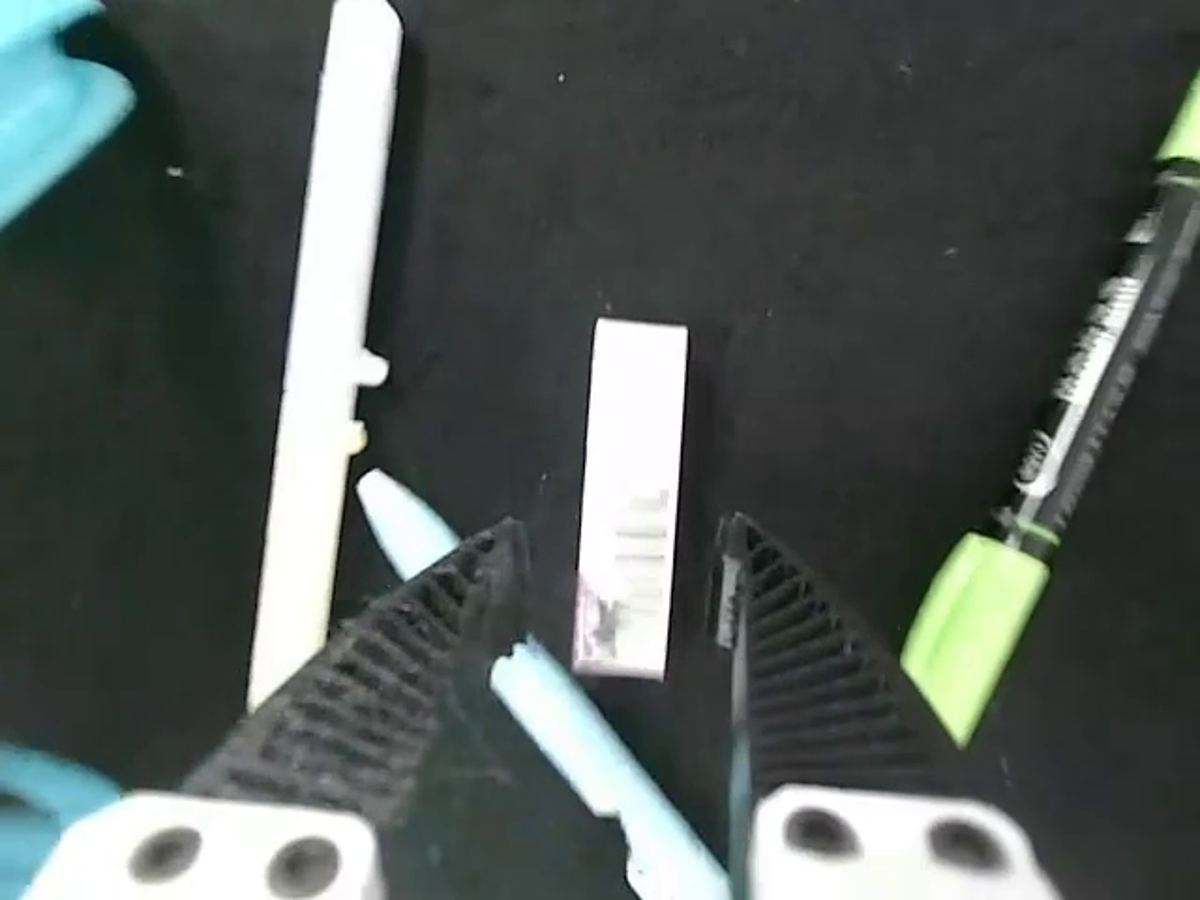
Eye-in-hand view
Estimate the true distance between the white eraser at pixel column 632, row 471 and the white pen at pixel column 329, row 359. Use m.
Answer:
Roughly 0.060 m in a straight line.
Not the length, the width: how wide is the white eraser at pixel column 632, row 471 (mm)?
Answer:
I'd estimate 18 mm.
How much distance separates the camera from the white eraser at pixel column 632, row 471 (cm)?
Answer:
Depth: 15.6 cm.
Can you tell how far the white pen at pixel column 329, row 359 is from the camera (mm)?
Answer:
About 158 mm from the camera.
